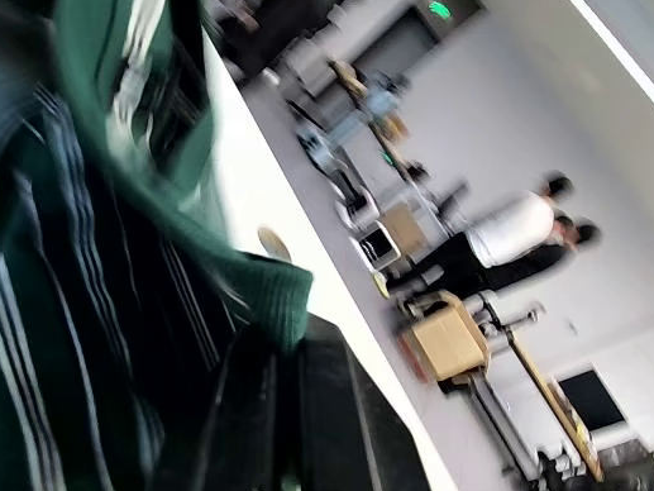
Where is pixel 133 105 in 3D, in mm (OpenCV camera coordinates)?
(-88, -63, 176)

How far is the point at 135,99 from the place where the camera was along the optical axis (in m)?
0.177

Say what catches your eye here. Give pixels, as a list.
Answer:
- striped cloth (52, 328)

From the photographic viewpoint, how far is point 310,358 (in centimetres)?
6.6

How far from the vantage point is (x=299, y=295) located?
72 mm

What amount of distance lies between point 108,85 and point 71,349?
0.106 m

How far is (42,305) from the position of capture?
0.125m

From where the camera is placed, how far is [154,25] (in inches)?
7.00

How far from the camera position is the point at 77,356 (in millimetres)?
119

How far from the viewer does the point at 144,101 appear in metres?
0.183

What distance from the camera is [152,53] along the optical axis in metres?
0.182

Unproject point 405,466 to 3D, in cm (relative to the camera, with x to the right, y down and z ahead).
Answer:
(1.2, 3.3, 5.5)
